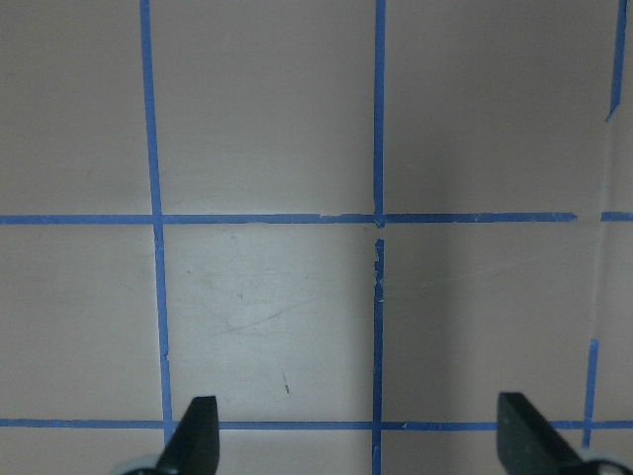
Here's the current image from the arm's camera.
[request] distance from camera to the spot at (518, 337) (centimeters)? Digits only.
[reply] 50.8
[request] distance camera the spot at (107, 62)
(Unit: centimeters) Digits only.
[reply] 47.2
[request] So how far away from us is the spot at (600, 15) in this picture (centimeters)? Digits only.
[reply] 45.8
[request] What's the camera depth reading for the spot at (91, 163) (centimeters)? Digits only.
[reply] 48.8
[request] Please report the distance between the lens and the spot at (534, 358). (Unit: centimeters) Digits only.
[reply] 51.1
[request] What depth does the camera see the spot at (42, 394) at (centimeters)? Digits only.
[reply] 52.7
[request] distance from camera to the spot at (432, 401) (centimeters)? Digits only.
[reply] 52.0
